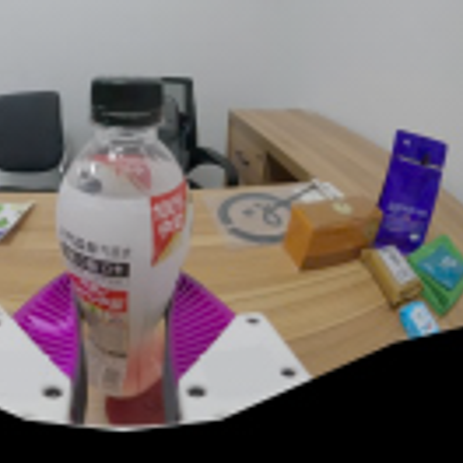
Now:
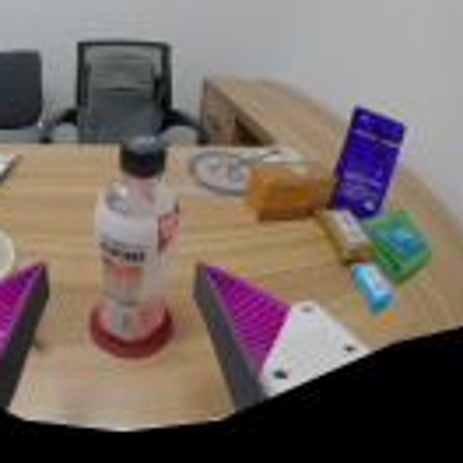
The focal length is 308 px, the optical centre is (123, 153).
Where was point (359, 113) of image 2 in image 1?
[401, 138]
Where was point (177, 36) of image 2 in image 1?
[198, 70]
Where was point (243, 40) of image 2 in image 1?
[266, 69]
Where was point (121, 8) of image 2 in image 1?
[139, 44]
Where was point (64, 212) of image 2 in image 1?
hidden
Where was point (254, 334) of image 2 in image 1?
on the gripper
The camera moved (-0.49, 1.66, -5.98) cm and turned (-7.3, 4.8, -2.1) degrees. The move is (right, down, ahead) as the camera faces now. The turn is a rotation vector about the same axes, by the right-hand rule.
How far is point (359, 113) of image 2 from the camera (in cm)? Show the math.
In image 1: (401, 138)
Lens distortion: too large to triangulate
Estimated depth ≈ 41.0 cm
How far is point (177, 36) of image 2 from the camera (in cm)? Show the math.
In image 1: (198, 70)
Lens distortion: too large to triangulate
Estimated depth ≈ 162.2 cm
